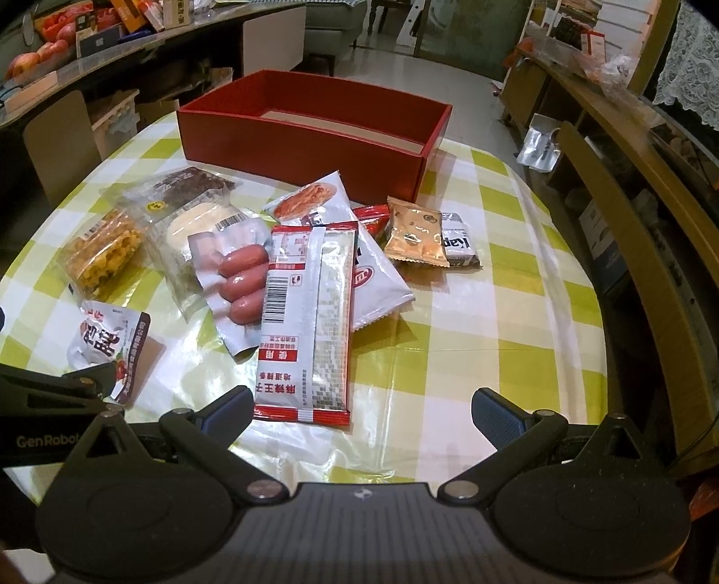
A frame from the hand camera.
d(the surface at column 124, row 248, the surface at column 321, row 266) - 17 cm
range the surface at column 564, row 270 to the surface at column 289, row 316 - 31 cm
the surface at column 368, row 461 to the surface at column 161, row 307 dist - 19 cm
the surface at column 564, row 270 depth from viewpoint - 33 cm
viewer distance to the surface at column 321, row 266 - 21 cm
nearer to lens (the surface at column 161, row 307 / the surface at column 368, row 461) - The surface at column 368, row 461
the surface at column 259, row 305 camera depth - 22 cm
